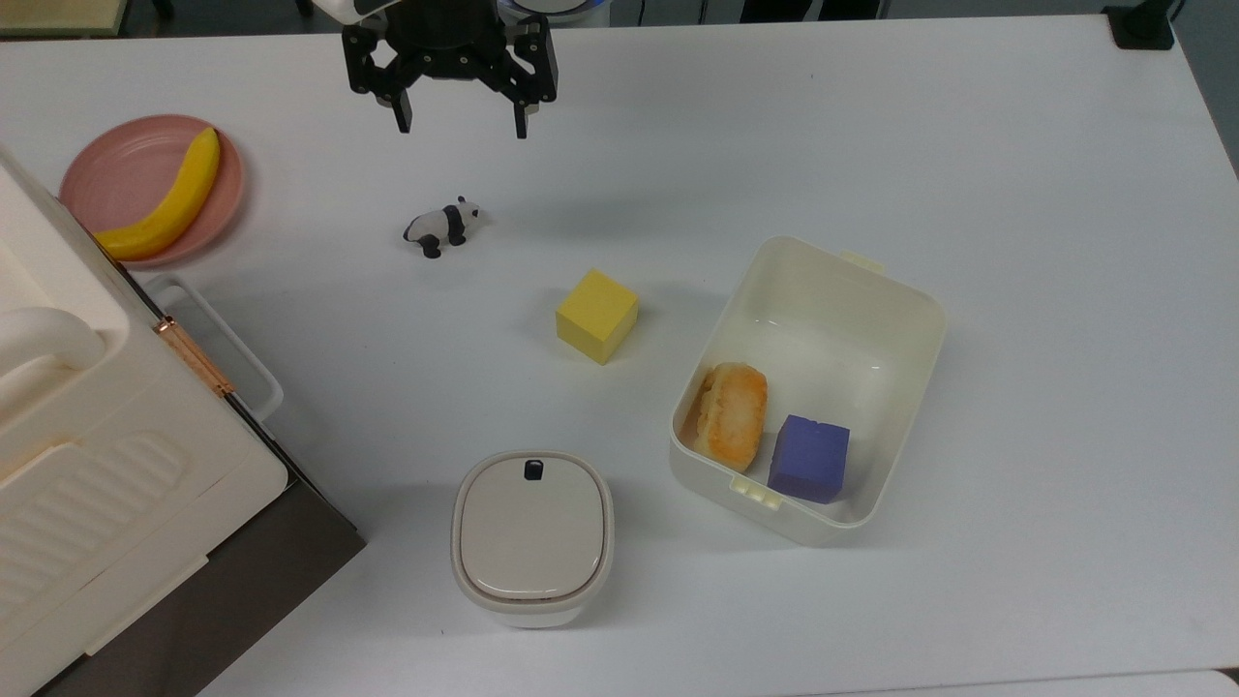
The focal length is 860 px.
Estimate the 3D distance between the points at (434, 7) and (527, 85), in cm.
11.6
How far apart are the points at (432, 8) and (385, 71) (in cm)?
12.2
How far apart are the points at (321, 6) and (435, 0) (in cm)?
7.2
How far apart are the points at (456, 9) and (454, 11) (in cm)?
0.2
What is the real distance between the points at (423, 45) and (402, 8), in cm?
2.8
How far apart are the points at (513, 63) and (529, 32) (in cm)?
4.5
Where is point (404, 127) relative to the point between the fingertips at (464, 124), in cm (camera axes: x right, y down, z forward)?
-4.5, 0.5, -1.1
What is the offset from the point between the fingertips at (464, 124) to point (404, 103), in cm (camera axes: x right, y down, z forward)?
-4.2, -1.1, -2.2
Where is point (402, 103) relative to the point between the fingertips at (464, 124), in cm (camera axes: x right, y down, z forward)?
-4.3, -1.0, -2.6
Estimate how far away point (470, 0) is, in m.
0.54
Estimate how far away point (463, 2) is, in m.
0.54
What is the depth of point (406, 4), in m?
0.54
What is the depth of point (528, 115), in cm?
66.2
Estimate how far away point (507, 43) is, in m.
0.60
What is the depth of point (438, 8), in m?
0.54
